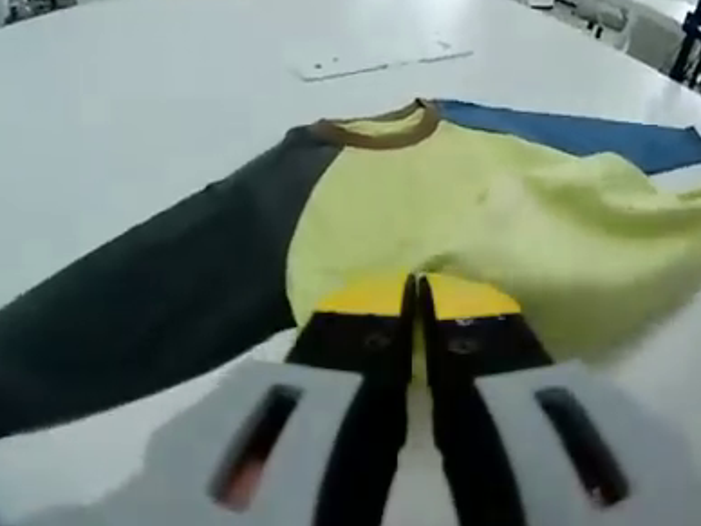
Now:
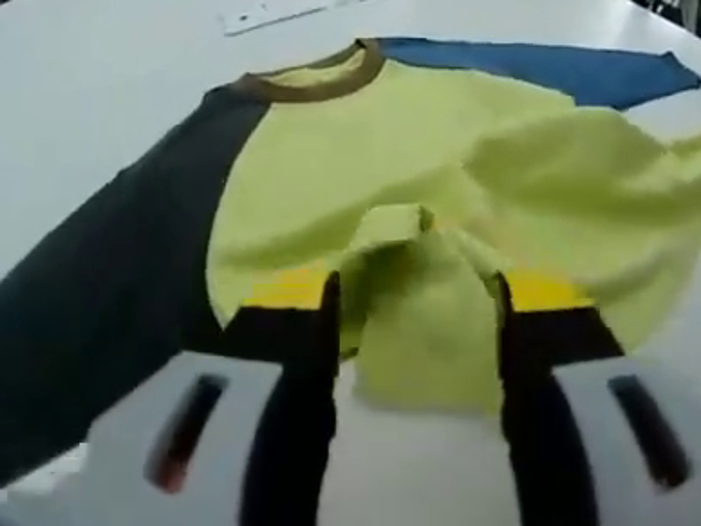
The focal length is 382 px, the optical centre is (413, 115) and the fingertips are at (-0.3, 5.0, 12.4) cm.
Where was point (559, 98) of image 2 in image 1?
[586, 164]
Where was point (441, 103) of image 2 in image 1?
[485, 161]
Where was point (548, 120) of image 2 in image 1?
[574, 182]
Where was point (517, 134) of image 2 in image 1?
[547, 192]
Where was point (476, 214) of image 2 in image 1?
[504, 251]
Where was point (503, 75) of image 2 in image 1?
[539, 141]
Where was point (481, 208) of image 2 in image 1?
[509, 247]
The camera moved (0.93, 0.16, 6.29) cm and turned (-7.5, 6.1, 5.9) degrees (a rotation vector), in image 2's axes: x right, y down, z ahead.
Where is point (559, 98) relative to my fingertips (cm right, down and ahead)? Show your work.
In image 1: (586, 164)
Lens distortion: too large to triangulate
Depth: about 32.1 cm
Right of the camera: about 12.9 cm
Down from the camera: about -1.5 cm
Offset = (right, down, depth) - fingertips = (12.9, -1.5, 32.1) - (-0.3, 5.0, 12.4) = (13.2, -6.5, 19.7) cm
Between the fingers? no
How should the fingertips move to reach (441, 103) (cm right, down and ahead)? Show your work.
In image 1: (485, 161)
Lens distortion: small
Without the rotation = (485, 161) rotated by (7.5, -6.1, -5.9) degrees = (445, 105)
Parallax in x = 445 - 441 = 4 px, too small to triangulate
Depth: about 31.2 cm
Right of the camera = (x - centre x) * depth / focal length = (441 - 413) * 31.2 / 382 = 2.3 cm
Down from the camera = (y - centre y) * depth / focal length = (103 - 115) * 31.2 / 382 = -1.0 cm
Offset = (right, down, depth) - fingertips = (2.3, -1.0, 31.2) - (-0.3, 5.0, 12.4) = (2.6, -6.0, 18.8) cm
Between the fingers? no
